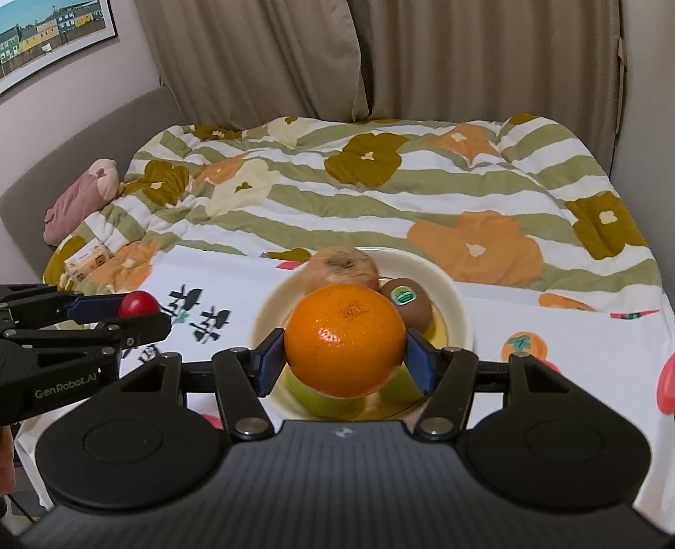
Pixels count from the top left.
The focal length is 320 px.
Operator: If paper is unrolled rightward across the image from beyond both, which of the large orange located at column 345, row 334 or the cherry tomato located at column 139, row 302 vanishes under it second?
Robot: the large orange
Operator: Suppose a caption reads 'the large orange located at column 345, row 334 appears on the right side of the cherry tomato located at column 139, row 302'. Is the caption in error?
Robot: no
